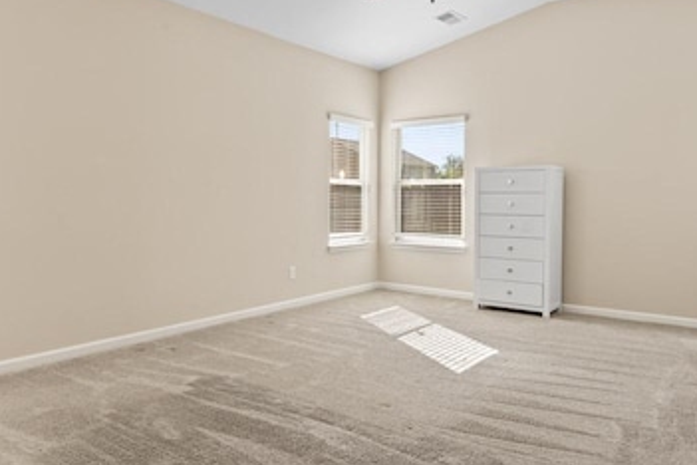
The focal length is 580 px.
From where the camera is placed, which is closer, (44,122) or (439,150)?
(44,122)

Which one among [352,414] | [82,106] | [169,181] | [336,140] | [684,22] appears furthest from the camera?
[336,140]

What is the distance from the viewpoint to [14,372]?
336 centimetres

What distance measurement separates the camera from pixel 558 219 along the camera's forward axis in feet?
19.5

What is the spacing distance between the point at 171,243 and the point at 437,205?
3.41m

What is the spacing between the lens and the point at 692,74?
17.8 ft

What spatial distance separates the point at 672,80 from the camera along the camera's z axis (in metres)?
5.50

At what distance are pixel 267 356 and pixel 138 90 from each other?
218 centimetres

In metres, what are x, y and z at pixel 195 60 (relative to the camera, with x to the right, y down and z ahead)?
(-1.28, -1.43, 4.59)

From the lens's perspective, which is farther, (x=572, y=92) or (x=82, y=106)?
(x=572, y=92)

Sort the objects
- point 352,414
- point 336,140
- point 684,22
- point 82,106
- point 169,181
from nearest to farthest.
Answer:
point 352,414, point 82,106, point 169,181, point 684,22, point 336,140

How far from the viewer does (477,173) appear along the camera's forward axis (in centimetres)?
602

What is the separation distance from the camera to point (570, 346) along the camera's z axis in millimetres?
4727

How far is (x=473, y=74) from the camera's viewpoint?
642 cm

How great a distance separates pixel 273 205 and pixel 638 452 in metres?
3.53

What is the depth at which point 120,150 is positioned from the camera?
3.98 meters

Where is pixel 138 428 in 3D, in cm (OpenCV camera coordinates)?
(-103, 95, 270)

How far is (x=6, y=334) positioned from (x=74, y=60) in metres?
1.87

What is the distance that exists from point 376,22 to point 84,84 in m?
2.95

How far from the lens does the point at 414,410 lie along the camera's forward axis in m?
3.20

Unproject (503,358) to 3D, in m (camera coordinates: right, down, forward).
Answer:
(1.04, 0.87, 4.32)

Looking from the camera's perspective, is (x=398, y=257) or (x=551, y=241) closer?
(x=551, y=241)

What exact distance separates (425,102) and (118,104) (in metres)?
3.80
